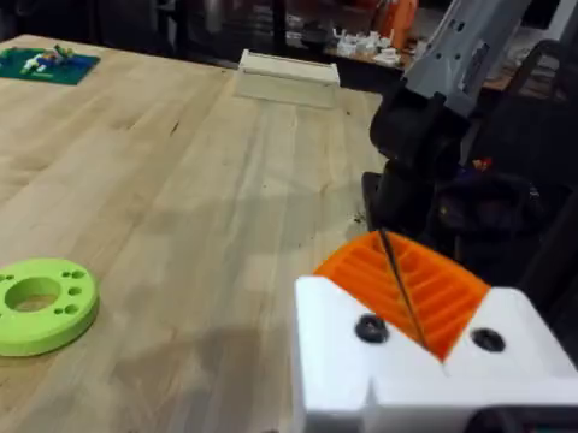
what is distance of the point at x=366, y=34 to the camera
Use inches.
69.5 inches
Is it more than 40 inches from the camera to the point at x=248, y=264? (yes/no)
no
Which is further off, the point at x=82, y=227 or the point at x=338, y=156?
the point at x=338, y=156
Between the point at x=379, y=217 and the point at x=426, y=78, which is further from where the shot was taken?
the point at x=379, y=217
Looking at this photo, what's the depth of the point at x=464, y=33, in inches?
15.5 inches
